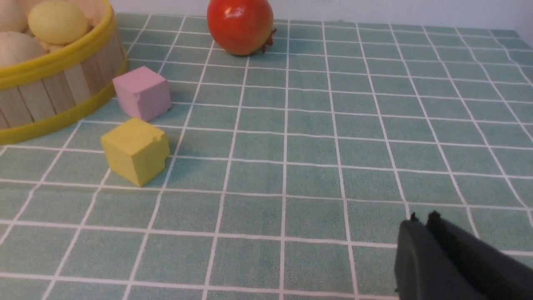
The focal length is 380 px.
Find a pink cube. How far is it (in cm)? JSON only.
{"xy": [141, 86], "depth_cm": 35.0}
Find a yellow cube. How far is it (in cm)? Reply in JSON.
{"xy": [135, 147], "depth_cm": 28.8}
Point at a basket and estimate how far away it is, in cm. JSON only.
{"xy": [56, 86], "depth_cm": 33.3}
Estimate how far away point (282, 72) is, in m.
0.448
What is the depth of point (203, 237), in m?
0.273
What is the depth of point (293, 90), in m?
0.421
